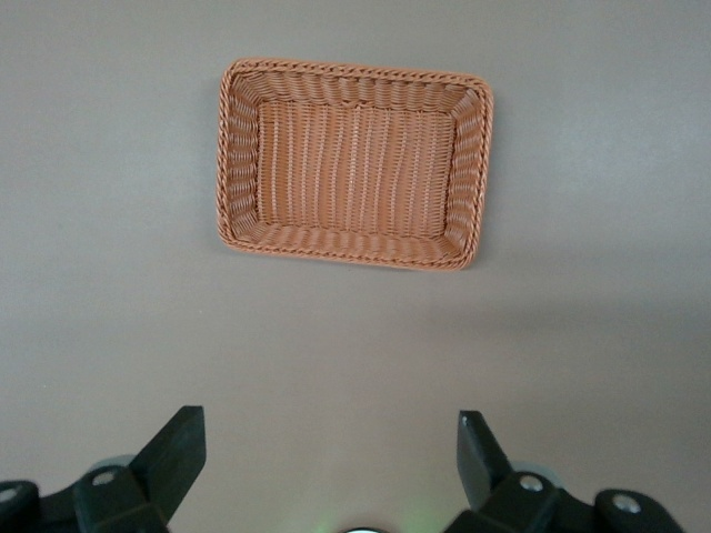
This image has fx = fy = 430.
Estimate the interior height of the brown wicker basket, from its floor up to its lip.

5.7 cm

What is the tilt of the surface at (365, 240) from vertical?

29°

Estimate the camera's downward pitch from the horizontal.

81°

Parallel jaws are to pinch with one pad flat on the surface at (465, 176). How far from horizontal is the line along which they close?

23°

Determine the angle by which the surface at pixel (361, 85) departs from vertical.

24°

